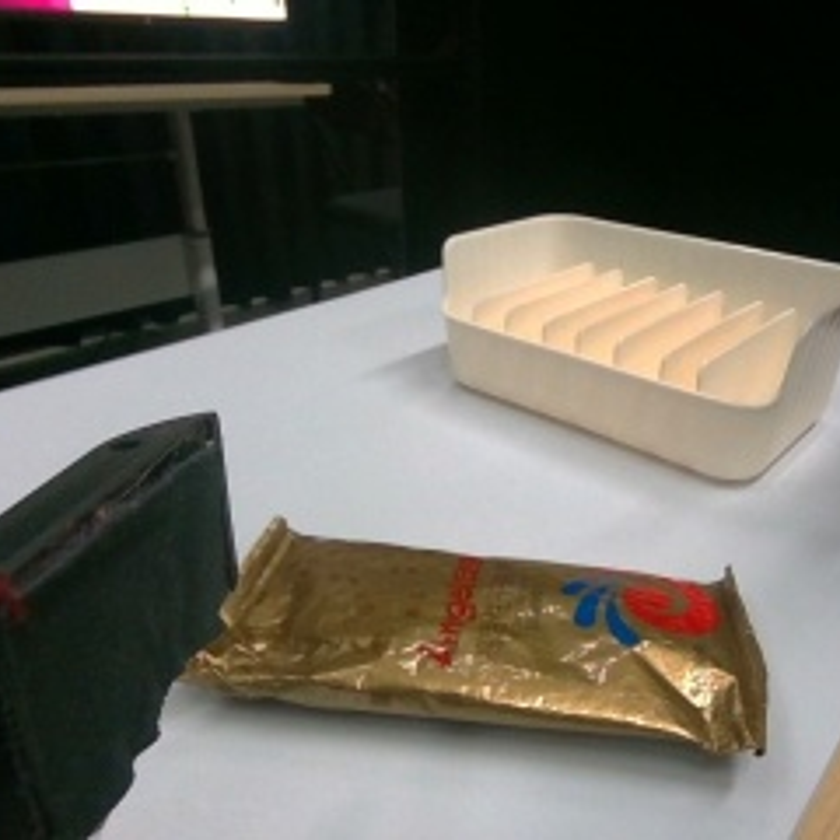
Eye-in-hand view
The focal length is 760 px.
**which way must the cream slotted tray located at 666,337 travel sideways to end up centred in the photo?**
left

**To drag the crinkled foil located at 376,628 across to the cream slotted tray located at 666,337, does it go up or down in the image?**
up

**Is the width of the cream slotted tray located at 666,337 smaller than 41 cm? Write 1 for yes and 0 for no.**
1

